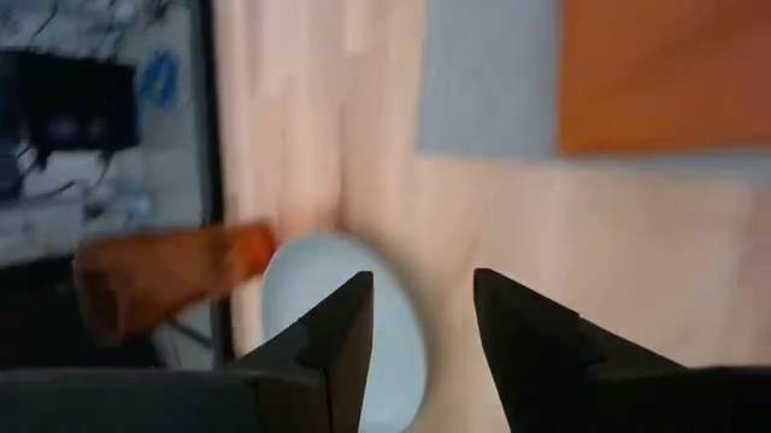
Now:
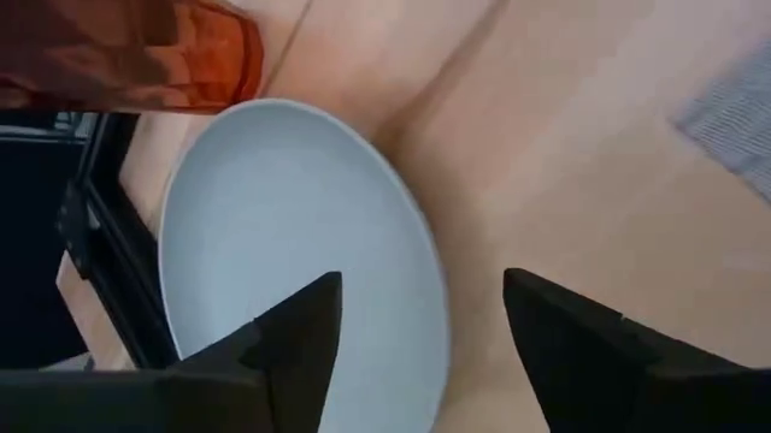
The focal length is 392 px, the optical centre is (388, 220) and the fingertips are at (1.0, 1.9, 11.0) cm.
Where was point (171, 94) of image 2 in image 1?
[240, 273]
